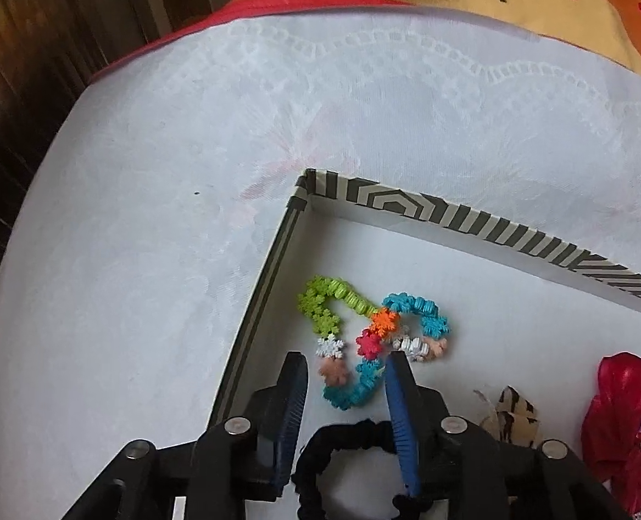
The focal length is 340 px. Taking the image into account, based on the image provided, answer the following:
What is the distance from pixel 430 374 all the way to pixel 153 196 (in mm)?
181

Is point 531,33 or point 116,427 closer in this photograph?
point 116,427

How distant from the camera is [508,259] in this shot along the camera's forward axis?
15.8 cm

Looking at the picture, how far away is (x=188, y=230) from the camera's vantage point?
0.579 ft

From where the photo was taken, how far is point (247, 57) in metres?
0.182

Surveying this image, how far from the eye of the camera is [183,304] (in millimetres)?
161

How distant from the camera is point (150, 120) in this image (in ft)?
0.627

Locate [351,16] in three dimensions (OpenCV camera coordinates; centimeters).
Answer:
(1.6, -15.9, 17.7)

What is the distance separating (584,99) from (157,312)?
0.987 feet

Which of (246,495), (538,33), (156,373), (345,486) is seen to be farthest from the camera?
(538,33)

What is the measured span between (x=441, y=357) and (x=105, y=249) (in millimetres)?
196

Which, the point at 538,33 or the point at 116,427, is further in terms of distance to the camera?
the point at 538,33

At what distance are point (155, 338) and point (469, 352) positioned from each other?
156 mm

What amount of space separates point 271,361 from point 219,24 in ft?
0.715

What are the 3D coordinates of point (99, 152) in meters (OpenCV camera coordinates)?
(-0.159, -0.078, 0.194)

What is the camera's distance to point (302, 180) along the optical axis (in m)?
0.150

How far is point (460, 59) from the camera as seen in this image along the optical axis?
17.3 cm

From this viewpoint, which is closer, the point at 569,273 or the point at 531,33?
the point at 569,273

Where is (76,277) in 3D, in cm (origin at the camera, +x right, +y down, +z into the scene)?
(-14.9, 0.9, 16.6)

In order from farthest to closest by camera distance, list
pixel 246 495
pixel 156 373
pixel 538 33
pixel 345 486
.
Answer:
pixel 538 33 > pixel 156 373 > pixel 345 486 > pixel 246 495

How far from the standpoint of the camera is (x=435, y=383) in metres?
0.142

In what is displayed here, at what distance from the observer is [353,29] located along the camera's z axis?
0.177 meters

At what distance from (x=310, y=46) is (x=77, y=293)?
0.204 metres
